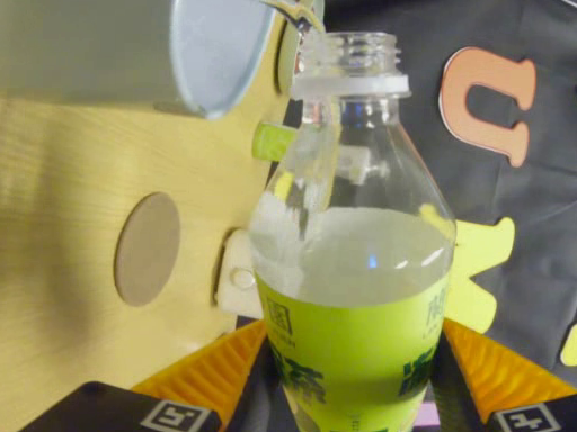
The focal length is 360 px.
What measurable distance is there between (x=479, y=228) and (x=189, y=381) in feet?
2.729

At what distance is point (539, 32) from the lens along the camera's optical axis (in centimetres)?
71.8

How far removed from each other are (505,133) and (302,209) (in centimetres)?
87.8

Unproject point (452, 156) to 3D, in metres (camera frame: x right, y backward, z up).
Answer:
(0.376, -0.766, 0.153)

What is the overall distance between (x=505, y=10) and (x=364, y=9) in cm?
42.2

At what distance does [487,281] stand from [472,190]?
267mm

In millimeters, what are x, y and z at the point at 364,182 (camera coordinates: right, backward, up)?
(19, -88, 9)

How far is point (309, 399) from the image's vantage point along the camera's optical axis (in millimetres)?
114

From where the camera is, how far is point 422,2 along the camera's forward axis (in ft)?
2.385

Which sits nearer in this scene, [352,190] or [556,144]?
[352,190]

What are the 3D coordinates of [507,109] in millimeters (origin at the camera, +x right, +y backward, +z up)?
(542, -751, 300)

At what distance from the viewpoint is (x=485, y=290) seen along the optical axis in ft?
2.580

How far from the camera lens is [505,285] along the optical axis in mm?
785

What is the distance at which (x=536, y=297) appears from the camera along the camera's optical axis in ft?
2.568

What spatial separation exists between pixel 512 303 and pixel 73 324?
0.935 metres

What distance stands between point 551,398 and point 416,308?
0.171 ft

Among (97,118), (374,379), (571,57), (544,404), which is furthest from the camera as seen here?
(571,57)

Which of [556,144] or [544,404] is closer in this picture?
[544,404]

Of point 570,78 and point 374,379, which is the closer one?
point 374,379

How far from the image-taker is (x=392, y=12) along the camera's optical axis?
736 millimetres

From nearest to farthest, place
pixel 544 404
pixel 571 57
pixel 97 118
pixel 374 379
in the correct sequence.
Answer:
pixel 544 404 < pixel 374 379 < pixel 97 118 < pixel 571 57

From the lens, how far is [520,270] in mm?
781

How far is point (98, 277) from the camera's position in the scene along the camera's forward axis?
255mm
